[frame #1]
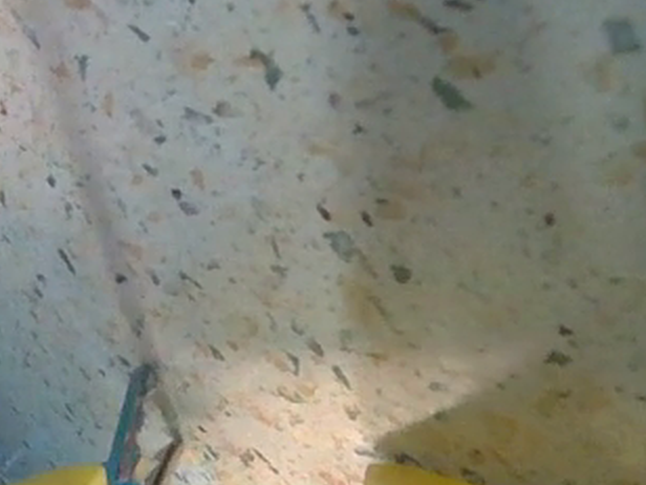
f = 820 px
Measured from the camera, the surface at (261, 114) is 7.3 cm away.
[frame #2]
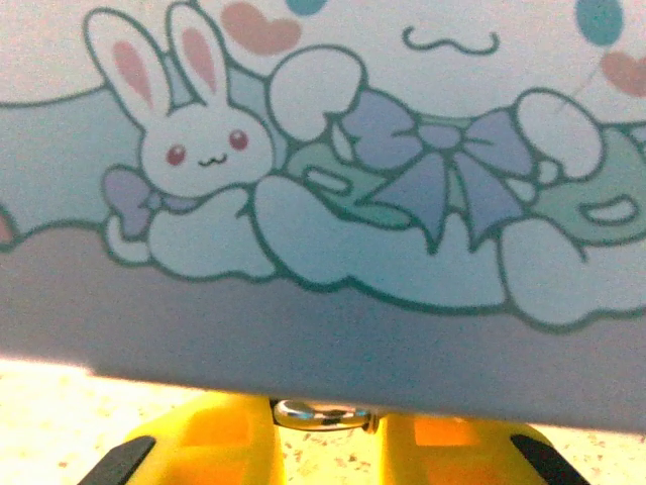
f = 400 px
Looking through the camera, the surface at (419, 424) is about 6.9 cm away.
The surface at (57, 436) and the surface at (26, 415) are 1.1 cm apart.
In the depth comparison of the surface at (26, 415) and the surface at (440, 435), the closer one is the surface at (440, 435).
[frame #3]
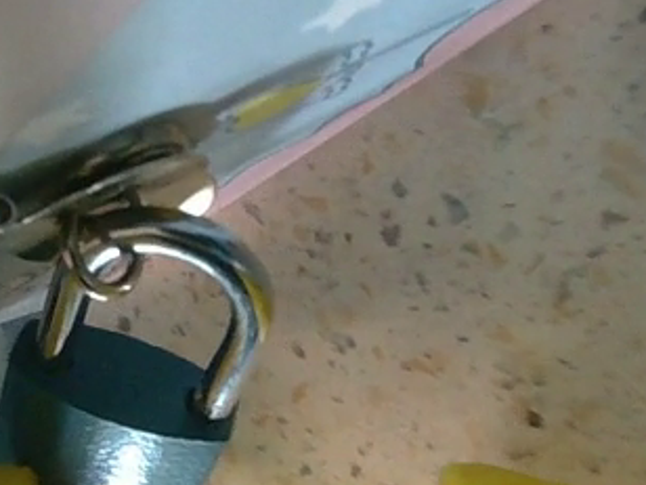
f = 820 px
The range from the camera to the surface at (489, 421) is 10.3 cm.
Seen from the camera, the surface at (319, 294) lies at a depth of 11.5 cm.
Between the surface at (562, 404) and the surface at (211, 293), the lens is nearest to the surface at (562, 404).
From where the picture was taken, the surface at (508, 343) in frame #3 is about 9.9 cm away.
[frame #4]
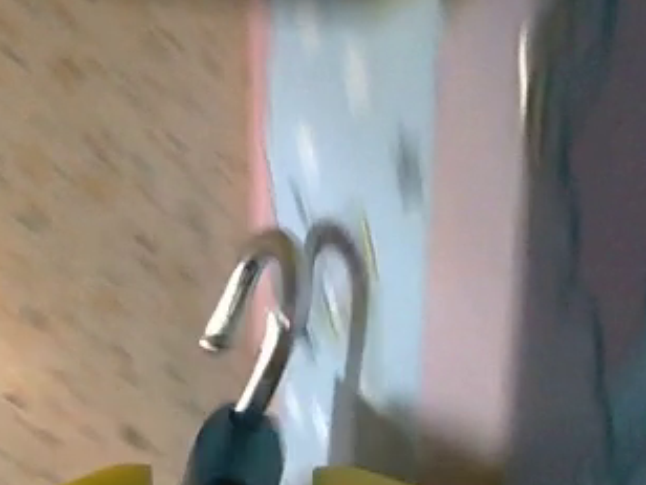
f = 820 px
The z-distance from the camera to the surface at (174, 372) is 15.1 cm.
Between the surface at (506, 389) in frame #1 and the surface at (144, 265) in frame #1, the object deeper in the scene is the surface at (144, 265) in frame #1.
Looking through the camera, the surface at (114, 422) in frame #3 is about 8.6 cm away.
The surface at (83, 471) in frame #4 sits 14.9 cm from the camera.
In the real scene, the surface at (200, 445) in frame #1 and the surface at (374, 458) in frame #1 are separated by 3.8 cm, point to point.
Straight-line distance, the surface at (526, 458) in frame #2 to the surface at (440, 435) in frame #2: 1.3 cm.
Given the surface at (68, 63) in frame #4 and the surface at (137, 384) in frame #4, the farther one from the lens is the surface at (137, 384) in frame #4.
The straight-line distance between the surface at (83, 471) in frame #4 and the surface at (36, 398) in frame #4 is 1.8 cm.
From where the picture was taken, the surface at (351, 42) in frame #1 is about 6.2 cm away.
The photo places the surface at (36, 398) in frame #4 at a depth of 14.0 cm.
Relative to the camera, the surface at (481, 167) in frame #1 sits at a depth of 6.2 cm.
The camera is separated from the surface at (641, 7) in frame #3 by 8.1 cm.
